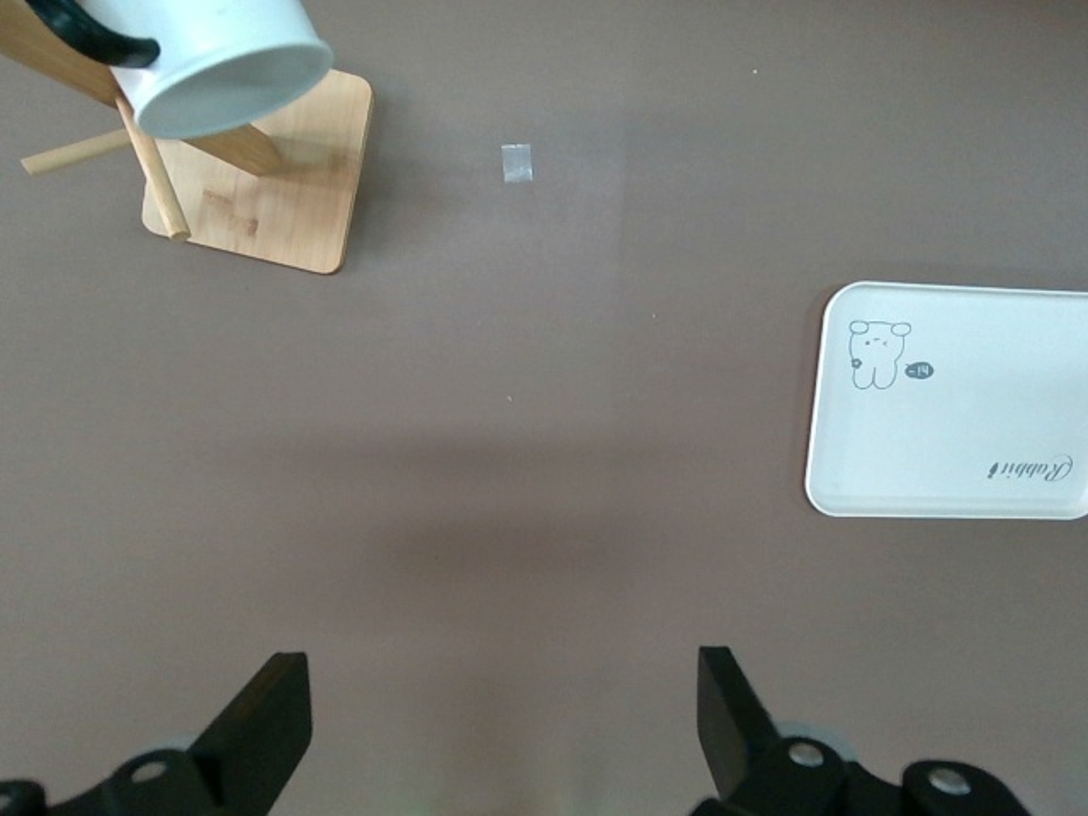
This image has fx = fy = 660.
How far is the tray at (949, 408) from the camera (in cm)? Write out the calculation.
True size ≈ 22.1 cm
Edge pixels: (946, 517), (950, 286)
Apparent size = sqrt((950 - 946)^2 + (517 - 286)^2) = 231 px
Distance from the camera = focal length * true size / apparent size = 660 * 22.1 / 231 = 63.1 cm
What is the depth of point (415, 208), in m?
0.552
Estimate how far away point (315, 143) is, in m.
0.530
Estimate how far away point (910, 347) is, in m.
0.604
